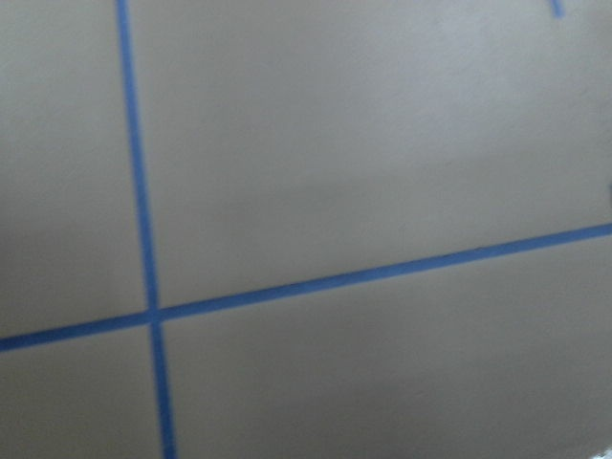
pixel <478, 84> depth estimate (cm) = 40.3
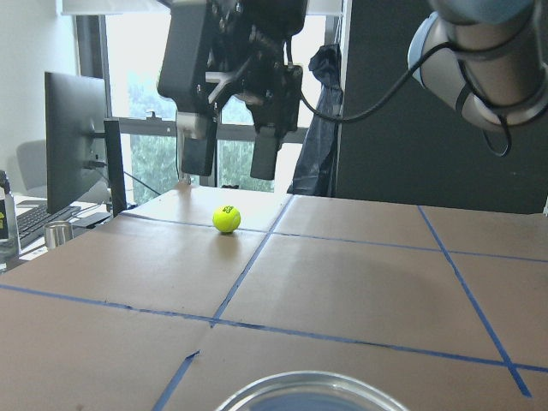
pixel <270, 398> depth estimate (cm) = 43.3
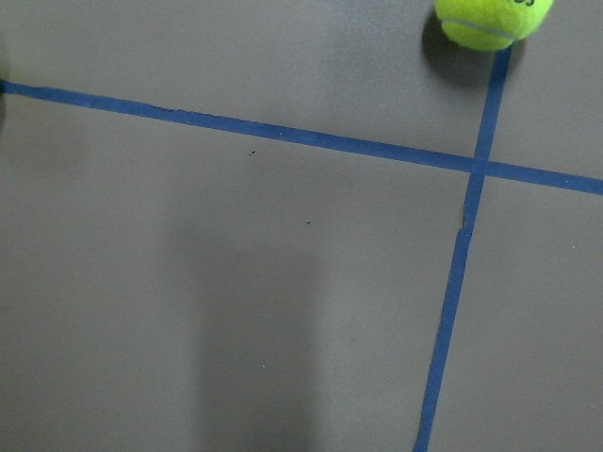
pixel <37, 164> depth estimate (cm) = 33.2
